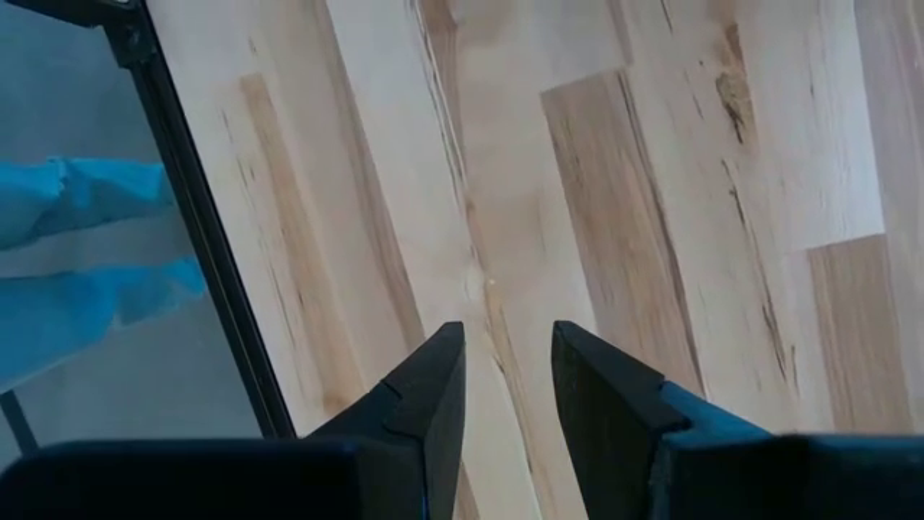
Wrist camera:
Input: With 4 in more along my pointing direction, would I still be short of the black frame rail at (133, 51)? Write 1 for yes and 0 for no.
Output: 1
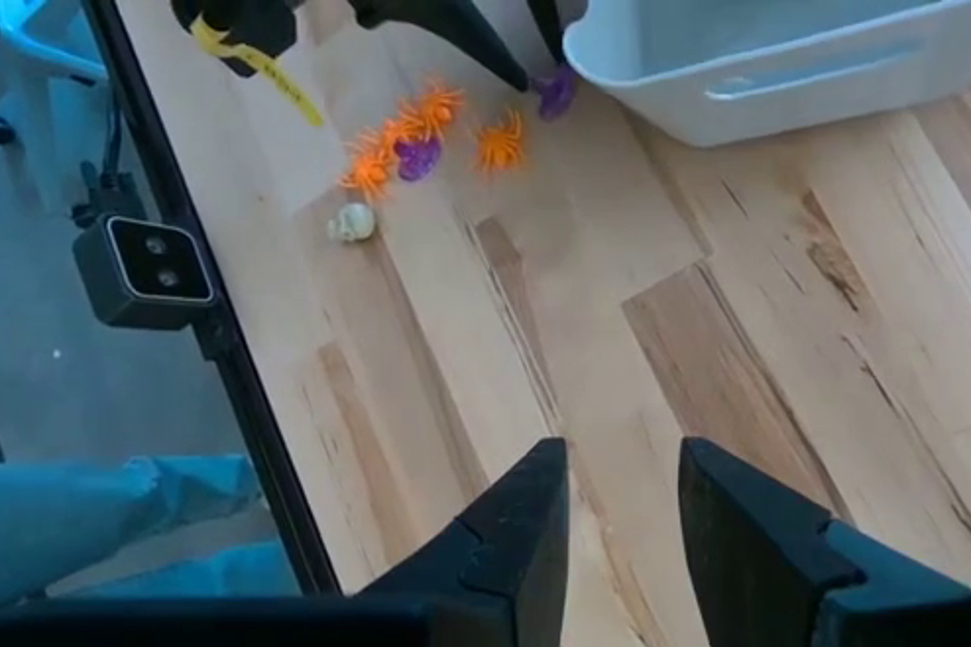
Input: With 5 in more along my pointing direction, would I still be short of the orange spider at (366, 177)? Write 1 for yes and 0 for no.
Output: 1
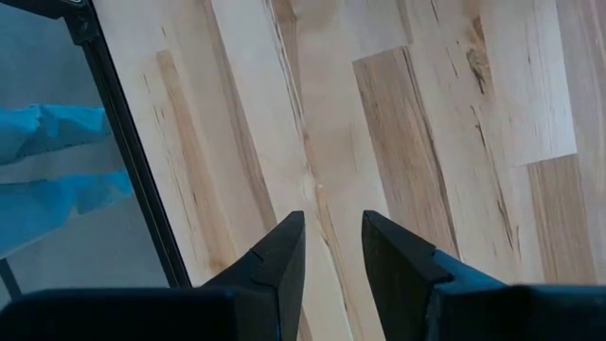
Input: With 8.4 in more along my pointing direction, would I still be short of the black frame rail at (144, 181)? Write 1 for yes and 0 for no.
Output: 0
